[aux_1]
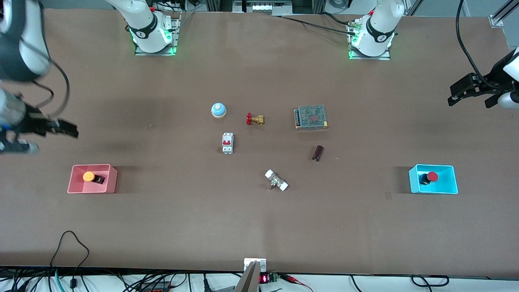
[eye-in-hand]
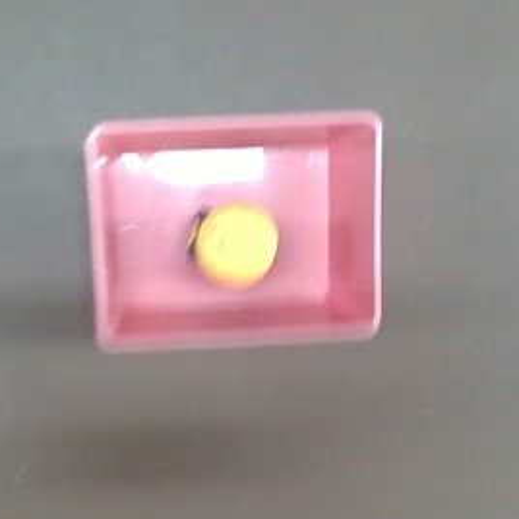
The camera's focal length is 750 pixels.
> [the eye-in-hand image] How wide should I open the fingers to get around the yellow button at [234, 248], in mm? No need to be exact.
42 mm
